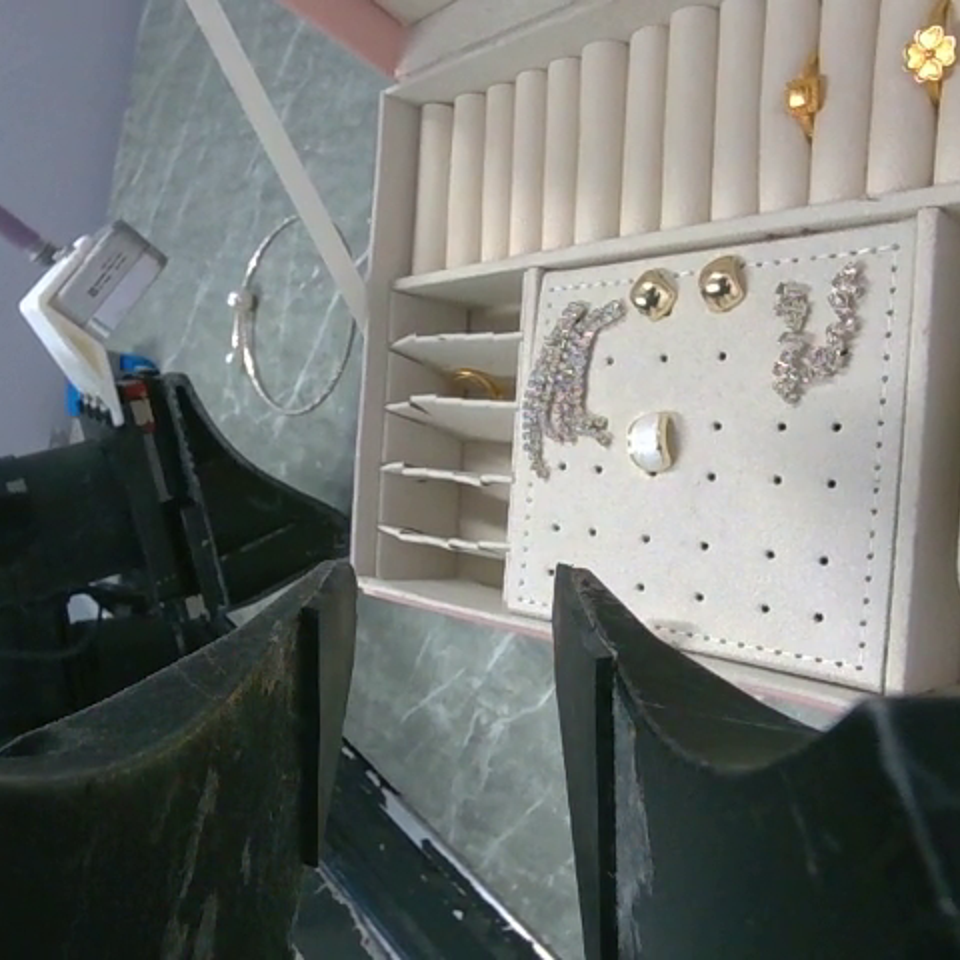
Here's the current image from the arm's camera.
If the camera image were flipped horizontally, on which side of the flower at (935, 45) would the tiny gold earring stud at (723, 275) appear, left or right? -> Right
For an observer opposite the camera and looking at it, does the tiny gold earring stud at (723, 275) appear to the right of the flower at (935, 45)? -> Yes
